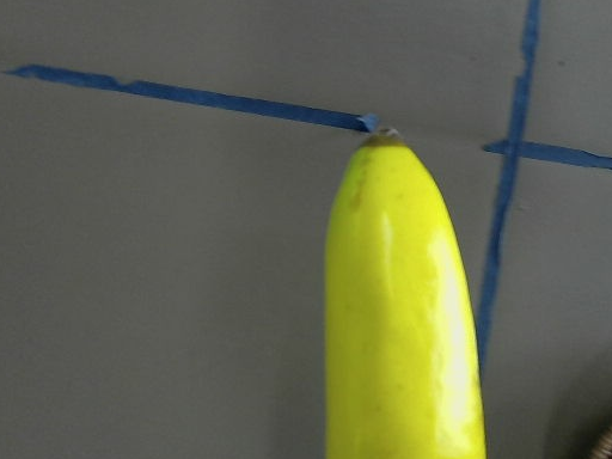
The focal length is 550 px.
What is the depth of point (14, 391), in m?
0.39
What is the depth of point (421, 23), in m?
0.36
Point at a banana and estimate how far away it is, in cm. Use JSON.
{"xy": [404, 409], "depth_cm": 11.7}
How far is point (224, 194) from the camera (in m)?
0.37
